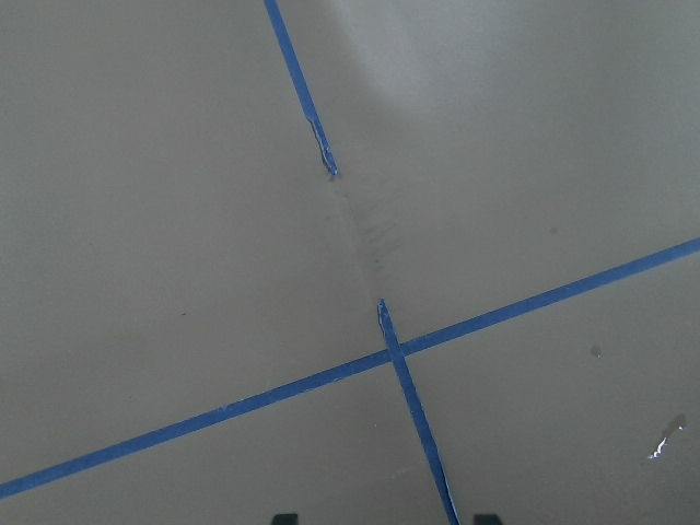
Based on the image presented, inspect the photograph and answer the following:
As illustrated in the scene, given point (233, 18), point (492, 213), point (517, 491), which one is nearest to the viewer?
point (517, 491)

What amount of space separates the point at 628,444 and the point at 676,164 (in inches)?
8.98

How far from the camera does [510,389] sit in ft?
1.255

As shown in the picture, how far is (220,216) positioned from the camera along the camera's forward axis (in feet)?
1.334

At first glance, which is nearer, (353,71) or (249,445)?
(249,445)

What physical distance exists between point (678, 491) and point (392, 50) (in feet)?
1.344

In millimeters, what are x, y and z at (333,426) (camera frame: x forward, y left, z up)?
(377, 13, -119)

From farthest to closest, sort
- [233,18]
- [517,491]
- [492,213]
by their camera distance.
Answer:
[233,18], [492,213], [517,491]

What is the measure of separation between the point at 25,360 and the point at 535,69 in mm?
471

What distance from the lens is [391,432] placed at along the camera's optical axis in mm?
376

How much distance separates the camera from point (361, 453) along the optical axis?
374 millimetres

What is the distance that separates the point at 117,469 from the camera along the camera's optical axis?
1.216ft

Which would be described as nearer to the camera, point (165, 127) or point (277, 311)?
point (277, 311)

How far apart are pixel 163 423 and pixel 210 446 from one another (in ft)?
0.128

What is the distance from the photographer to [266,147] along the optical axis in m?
0.418

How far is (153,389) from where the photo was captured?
38.1 centimetres

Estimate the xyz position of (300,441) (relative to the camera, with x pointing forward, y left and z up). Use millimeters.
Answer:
(375, 37, -130)

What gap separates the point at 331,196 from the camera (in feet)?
1.346

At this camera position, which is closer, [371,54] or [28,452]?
[28,452]

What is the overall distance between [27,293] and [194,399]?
0.511 ft

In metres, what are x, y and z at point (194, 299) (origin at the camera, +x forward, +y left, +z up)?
(0.394, 0.121, -0.026)

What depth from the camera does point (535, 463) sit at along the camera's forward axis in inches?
14.68

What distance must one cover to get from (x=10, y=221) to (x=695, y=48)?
1.937 ft
